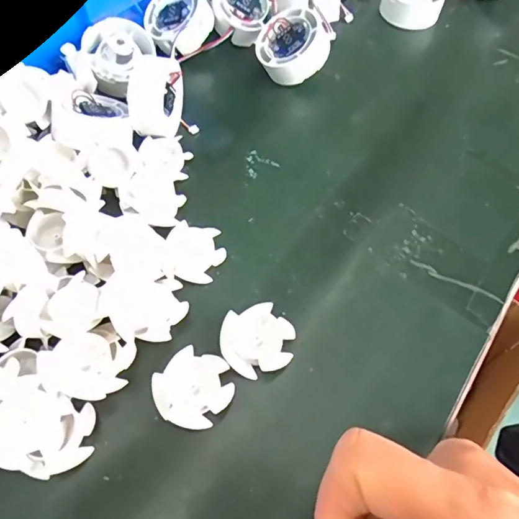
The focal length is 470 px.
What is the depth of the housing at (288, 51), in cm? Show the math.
Edges: (257, 60), (320, 17)
Physical size ≈ 6.1 cm
Size in the image = √((320 − 257)² + (60 − 17)²) = 76 px
Distance from the camera = focal length × physical size / size in the image = 470 × 6.1 / 76 = 37.7 cm
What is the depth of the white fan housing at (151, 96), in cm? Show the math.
Edges: (155, 55), (155, 136)
Physical size ≈ 5.8 cm
Size in the image = 136 − 55 = 81 px
Distance from the camera = focal length × physical size / size in the image = 470 × 5.8 / 81 = 33.7 cm
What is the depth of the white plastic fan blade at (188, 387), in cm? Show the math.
Edges: (191, 345), (191, 430)
Physical size ≈ 4.5 cm
Size in the image = 430 − 345 = 85 px
Distance from the camera = focal length × physical size / size in the image = 470 × 4.5 / 85 = 24.9 cm
